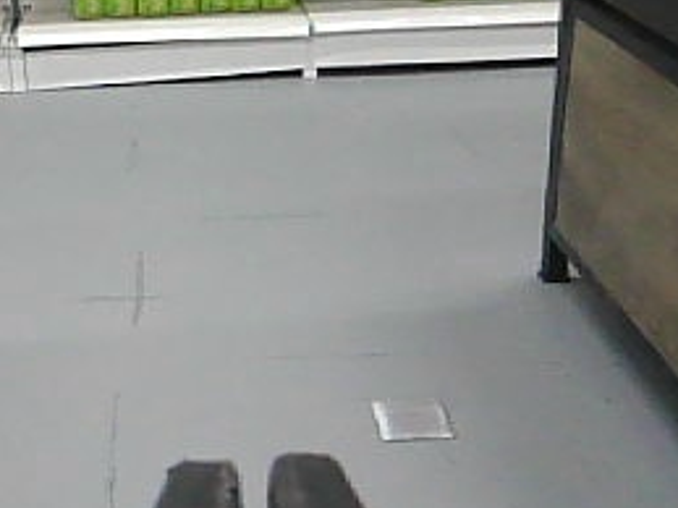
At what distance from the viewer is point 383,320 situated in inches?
94.81

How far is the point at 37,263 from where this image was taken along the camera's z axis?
8.775 feet

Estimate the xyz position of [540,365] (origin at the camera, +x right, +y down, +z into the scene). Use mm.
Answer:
(340, 189, 2243)

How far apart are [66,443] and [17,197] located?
1.175 meters

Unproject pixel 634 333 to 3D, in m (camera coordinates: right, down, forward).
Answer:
(0.468, 0.127, 2.115)

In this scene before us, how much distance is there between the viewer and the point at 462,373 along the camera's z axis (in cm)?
221.4

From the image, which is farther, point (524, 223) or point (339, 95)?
point (339, 95)

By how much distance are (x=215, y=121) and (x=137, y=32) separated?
0.540 metres

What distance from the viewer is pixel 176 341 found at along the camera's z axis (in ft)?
7.646

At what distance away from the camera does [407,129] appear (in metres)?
3.516

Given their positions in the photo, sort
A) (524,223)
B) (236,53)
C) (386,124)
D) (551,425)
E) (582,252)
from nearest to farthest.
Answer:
(551,425) < (582,252) < (524,223) < (386,124) < (236,53)

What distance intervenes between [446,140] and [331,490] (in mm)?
3335

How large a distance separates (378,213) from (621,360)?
0.812 metres

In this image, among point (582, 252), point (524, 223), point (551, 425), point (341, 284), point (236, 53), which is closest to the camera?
point (551, 425)

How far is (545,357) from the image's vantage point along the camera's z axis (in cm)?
227.4

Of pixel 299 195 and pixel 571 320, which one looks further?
pixel 299 195

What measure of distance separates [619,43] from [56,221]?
1.386 meters

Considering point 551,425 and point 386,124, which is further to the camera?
point 386,124

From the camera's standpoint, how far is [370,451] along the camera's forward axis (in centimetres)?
198.5

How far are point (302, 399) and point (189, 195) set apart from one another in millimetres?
1035

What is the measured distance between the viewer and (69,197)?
304.1cm

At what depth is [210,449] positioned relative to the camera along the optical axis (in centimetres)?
199.1

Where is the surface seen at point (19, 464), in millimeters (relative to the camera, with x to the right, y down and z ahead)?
(-486, 321, 1948)
